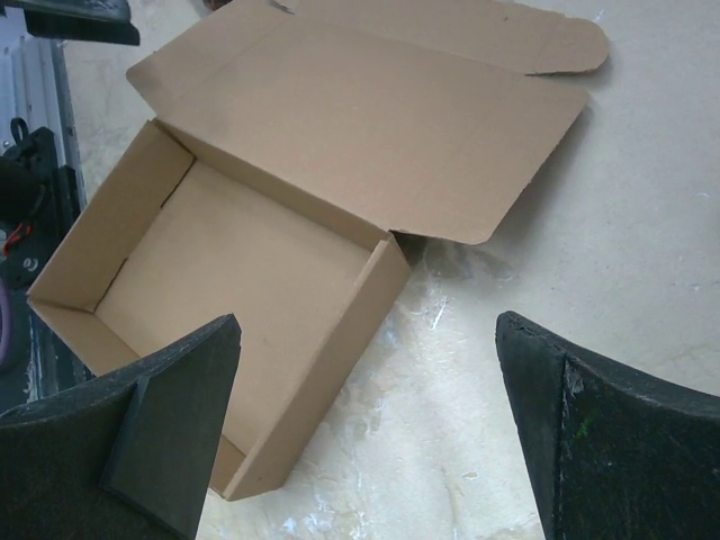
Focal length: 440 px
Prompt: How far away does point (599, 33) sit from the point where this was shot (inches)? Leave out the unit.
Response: 13.1

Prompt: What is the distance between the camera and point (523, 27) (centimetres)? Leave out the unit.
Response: 35.7

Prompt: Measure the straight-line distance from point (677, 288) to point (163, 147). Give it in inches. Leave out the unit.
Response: 16.4

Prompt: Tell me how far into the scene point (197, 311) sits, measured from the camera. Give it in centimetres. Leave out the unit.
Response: 37.7

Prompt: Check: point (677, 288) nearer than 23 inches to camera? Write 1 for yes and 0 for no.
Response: 1

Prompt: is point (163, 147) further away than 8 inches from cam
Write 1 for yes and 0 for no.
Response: 1

